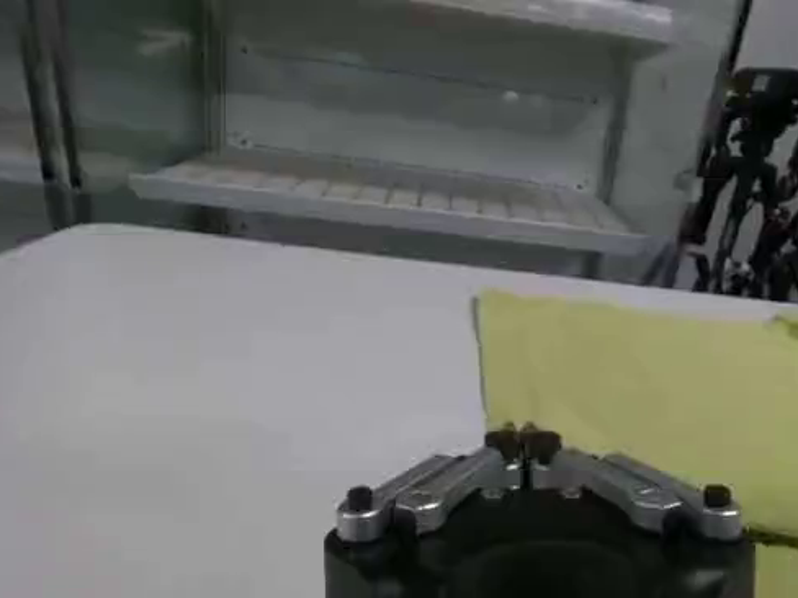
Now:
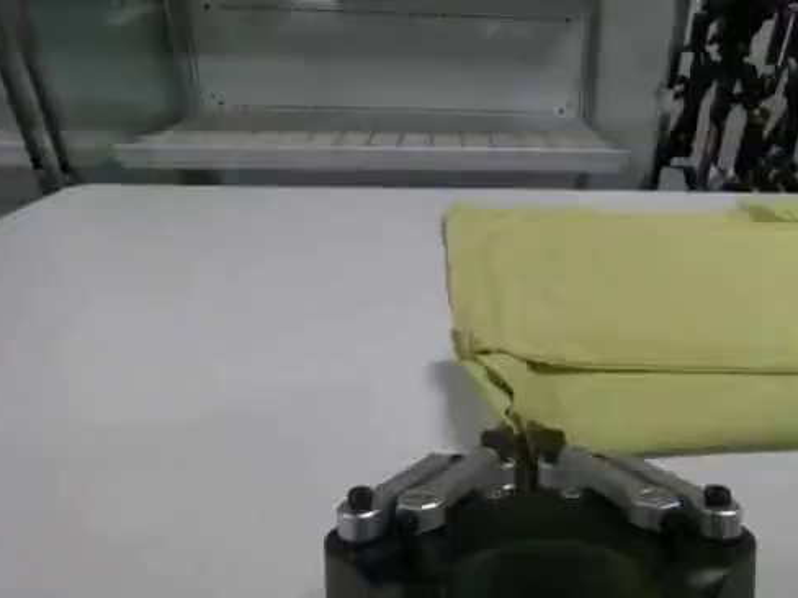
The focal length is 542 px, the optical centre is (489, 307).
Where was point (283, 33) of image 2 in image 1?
[316, 83]
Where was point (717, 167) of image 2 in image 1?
[731, 259]
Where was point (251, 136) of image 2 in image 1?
[270, 179]
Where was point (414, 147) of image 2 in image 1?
[436, 210]
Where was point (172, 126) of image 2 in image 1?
[193, 160]
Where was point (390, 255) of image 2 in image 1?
[417, 339]
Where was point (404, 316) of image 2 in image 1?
[435, 418]
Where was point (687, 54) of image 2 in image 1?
[711, 147]
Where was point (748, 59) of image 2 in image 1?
[768, 160]
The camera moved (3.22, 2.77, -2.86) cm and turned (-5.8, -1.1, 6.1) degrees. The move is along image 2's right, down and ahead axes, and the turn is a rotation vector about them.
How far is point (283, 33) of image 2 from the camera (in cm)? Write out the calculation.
Match in image 1: (316, 83)
Lens distortion: small
Without the rotation = (316, 83) rotated by (5.8, 1.1, -6.1) degrees = (293, 38)
Parallax in x = 293 - 283 = 10 px
Pixels from centre = 293 - 489 = -196 px
Depth = (focal length * move right - pixels from centre * move ahead) / parallax = (542 * 3.22 - (-196) * (-2.86)) / 10 = (1745.24 - 560.56) / 10 = 1184.68 / 10 = 118.5 cm
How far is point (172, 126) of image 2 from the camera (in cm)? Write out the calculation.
Match in image 1: (193, 160)
Lens distortion: small
Without the rotation = (193, 160) rotated by (5.8, 1.1, -6.1) degrees = (181, 134)
Parallax in x = 181 - 172 = 9 px, too small to triangulate
Depth by eye ~ 109.5 cm
